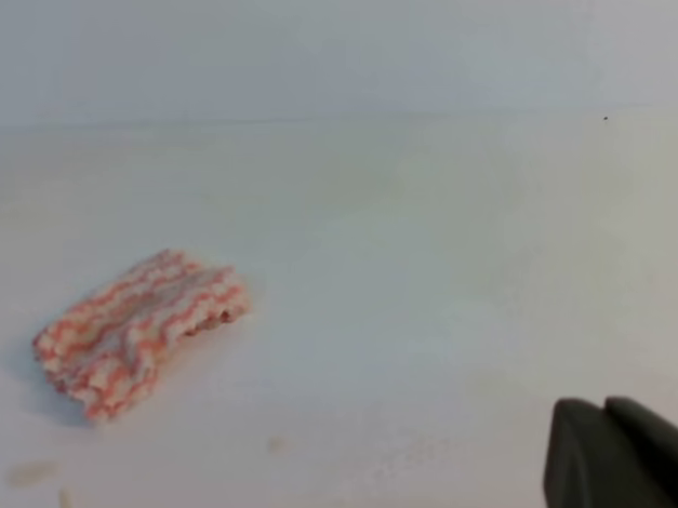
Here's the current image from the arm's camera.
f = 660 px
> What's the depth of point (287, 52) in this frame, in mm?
The depth is 543 millimetres.
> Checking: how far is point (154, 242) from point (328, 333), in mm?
Around 144 millimetres.
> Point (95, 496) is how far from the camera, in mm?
It's about 282 millimetres away.
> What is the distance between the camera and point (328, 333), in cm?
It's about 35.2 centimetres away.
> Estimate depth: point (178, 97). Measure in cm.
Estimated at 57.0 centimetres.
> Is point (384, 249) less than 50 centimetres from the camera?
yes
